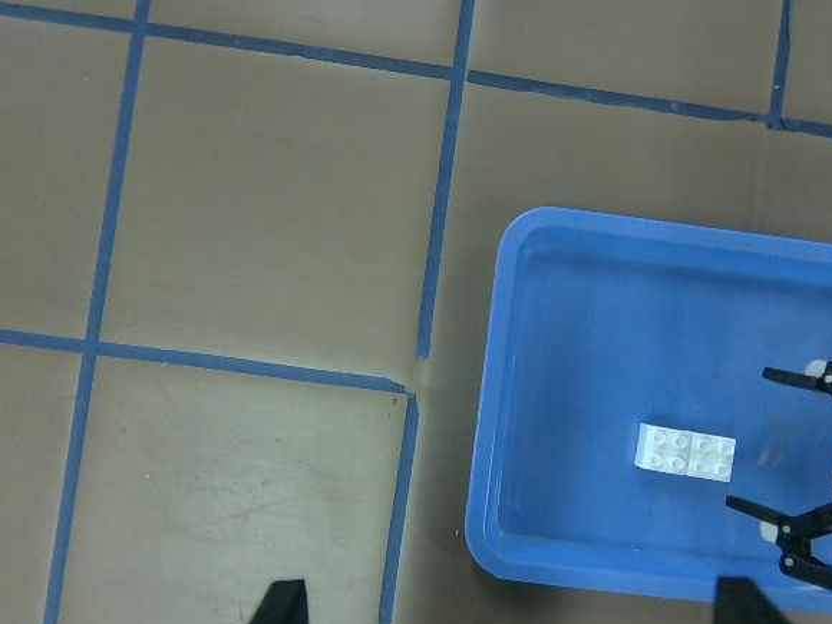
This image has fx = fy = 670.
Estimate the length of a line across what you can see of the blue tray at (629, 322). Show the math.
Real span ≈ 24.1 cm
Edges: (685, 596), (727, 232)
Apparent span = √((727 - 685)² + (596 - 232)²) = 366 px
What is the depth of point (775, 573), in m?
0.468
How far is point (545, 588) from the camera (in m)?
0.483
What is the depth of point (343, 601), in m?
0.476
